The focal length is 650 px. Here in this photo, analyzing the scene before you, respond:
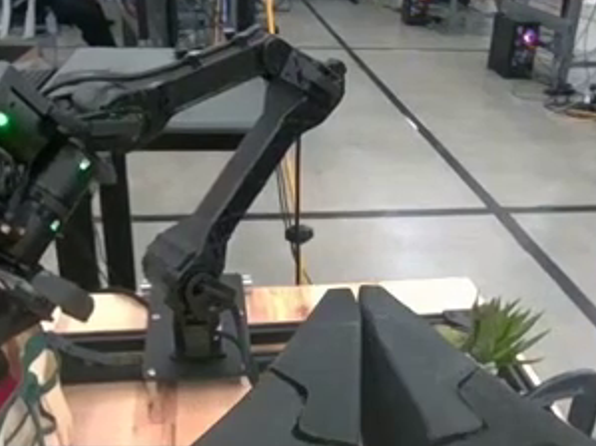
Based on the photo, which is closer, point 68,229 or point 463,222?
point 68,229

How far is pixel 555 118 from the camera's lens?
447.1cm

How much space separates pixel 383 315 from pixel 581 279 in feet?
9.12

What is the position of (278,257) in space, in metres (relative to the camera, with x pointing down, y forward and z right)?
(0.142, 2.682, -0.083)

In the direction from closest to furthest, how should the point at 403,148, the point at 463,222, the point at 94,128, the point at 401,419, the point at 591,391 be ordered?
the point at 401,419
the point at 94,128
the point at 591,391
the point at 463,222
the point at 403,148

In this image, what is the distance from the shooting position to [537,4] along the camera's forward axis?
5.36 meters

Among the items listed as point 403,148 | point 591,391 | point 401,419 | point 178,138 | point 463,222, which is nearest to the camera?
point 401,419

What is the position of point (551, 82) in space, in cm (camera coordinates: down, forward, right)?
(-108.2, 493.5, 194.4)

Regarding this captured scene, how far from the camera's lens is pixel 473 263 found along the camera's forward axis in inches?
107.36

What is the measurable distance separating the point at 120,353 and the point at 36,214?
271 mm

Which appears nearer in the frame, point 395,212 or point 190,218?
point 190,218

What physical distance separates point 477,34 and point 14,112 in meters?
6.72

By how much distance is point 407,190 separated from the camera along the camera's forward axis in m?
3.36

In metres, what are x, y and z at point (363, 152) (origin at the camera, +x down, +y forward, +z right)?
(-0.419, 3.804, 0.386)

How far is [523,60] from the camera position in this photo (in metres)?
5.20

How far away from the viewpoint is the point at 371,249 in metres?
2.81

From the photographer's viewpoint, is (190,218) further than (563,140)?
No

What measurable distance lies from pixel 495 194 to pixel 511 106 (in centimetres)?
159.1

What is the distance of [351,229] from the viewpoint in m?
2.95

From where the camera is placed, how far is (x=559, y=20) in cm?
483.0

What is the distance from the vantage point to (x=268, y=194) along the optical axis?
325.5 cm

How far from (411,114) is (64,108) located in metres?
4.11

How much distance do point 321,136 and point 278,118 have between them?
10.979 ft
